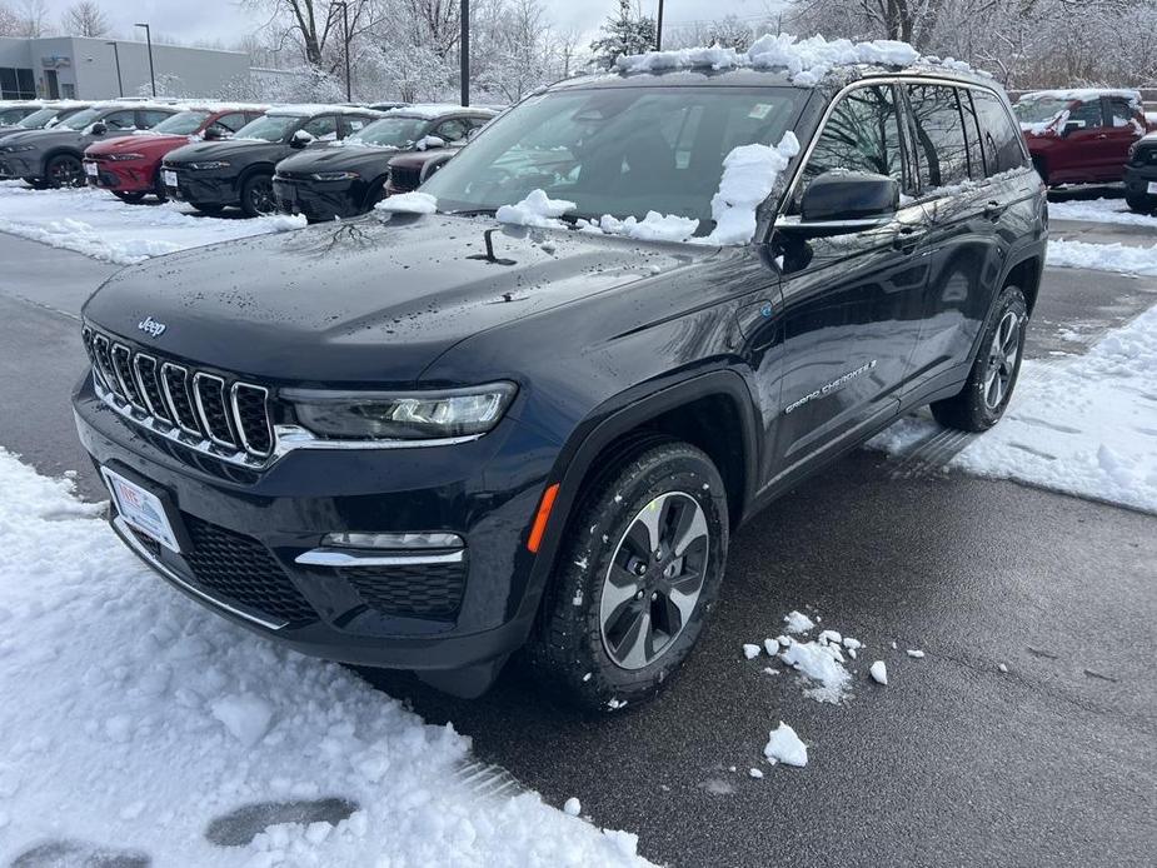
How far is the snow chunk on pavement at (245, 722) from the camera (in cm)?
255.5
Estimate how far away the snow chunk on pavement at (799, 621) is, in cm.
325.4
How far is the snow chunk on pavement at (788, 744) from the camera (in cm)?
261.1
